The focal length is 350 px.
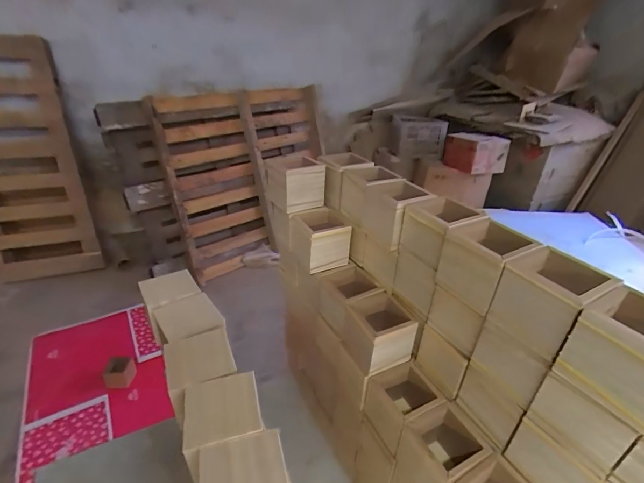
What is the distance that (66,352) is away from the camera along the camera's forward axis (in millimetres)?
1740

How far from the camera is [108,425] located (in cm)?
143.5

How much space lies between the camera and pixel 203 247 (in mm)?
2193

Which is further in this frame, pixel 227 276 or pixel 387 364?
pixel 227 276

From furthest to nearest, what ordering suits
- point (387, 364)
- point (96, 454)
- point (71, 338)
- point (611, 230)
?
1. point (611, 230)
2. point (71, 338)
3. point (96, 454)
4. point (387, 364)

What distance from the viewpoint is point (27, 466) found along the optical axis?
1279 mm

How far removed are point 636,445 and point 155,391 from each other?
1647 millimetres

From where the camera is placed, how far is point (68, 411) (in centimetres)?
143.9

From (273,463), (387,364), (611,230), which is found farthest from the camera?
(611,230)

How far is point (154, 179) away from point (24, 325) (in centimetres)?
100.3

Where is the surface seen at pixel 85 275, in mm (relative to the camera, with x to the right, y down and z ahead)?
(-1445, 205, 2163)

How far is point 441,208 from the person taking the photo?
0.60 metres

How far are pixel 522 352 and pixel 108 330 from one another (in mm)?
2019

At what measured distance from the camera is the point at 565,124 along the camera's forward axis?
2152 mm

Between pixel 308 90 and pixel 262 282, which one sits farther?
pixel 262 282

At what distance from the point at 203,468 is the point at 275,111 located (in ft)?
6.54

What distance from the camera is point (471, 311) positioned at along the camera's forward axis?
514 millimetres

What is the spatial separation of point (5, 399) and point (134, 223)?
3.651ft

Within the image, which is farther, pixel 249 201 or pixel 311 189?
pixel 249 201

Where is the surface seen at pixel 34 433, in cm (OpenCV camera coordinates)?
(-110.8, 73.8, 136.1)

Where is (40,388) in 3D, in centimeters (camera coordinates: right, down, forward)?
(-124.5, 64.9, 156.0)

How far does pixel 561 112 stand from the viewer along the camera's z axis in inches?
86.60

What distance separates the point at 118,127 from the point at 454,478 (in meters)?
2.00
